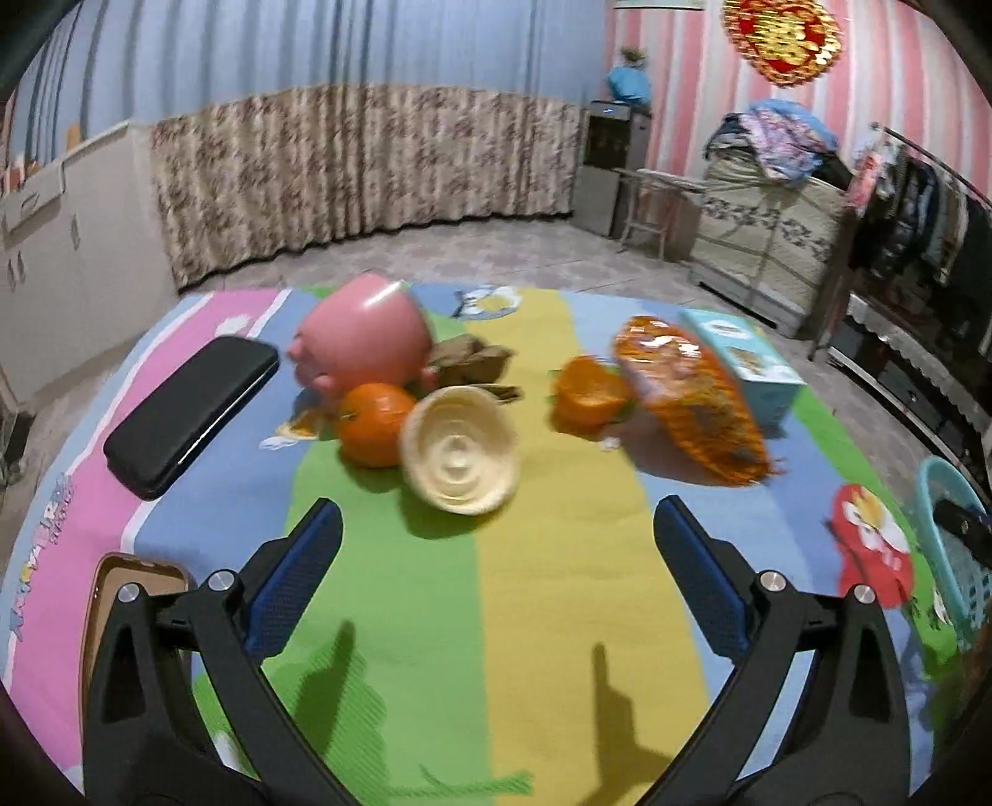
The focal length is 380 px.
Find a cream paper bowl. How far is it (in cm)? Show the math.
Position in the image: (459, 441)
Edge pixels: (452, 387), (465, 516)
Span in pixels = sqrt((465 - 452)^2 + (516 - 387)^2) = 130 px
Actual span: about 6.2 cm
Distance from the camera = focal length * actual span / span in pixels = 380 * 6.2 / 130 = 18.1 cm
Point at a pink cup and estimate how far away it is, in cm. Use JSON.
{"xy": [366, 335], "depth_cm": 20.3}
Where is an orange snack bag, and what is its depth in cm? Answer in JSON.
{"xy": [688, 403], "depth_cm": 20.1}
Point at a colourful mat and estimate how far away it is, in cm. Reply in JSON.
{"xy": [558, 588], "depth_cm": 15.4}
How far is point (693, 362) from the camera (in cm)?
21.2
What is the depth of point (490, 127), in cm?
207.5
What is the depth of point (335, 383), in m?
0.199
